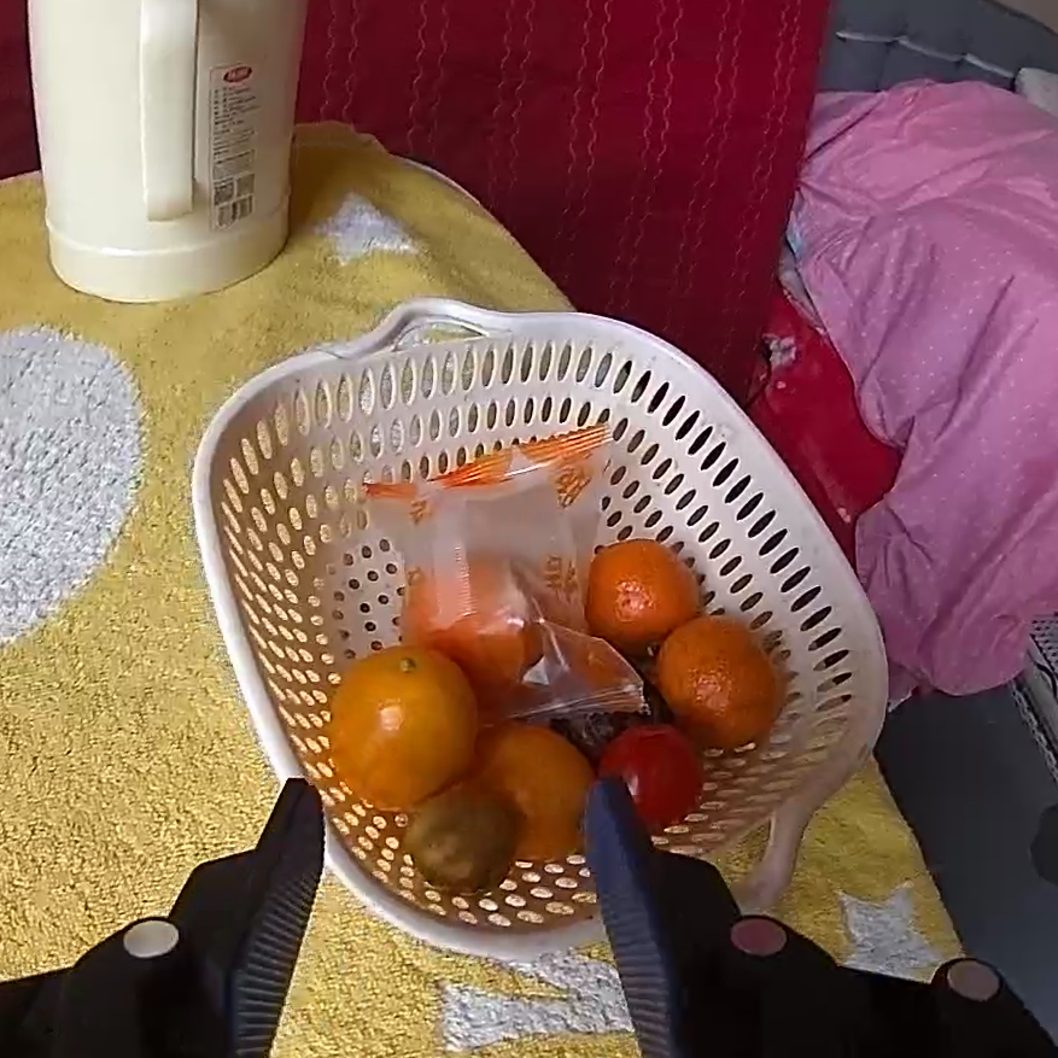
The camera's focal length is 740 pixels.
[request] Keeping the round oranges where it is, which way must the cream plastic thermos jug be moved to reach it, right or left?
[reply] right
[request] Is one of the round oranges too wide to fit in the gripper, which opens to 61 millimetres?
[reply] no
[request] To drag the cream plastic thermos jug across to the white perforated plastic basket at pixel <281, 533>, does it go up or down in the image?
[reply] down
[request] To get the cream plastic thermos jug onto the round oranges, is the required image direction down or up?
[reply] down
